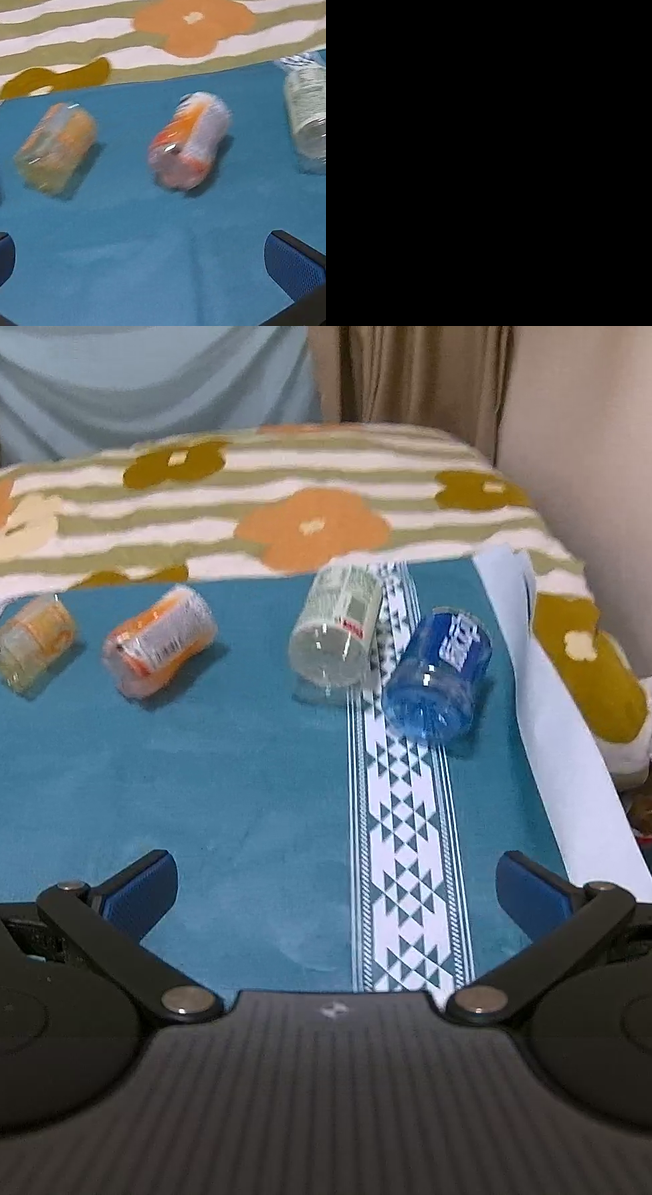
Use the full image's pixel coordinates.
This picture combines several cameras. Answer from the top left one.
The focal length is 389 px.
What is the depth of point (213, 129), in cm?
37.3
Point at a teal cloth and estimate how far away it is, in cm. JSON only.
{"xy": [126, 254], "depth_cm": 35.3}
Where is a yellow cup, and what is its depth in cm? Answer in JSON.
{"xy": [56, 148], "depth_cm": 37.2}
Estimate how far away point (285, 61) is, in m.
0.513
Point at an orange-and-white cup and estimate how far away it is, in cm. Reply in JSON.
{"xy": [189, 140], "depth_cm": 35.3}
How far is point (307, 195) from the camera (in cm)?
36.8
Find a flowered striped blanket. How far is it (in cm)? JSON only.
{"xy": [64, 20], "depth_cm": 94.0}
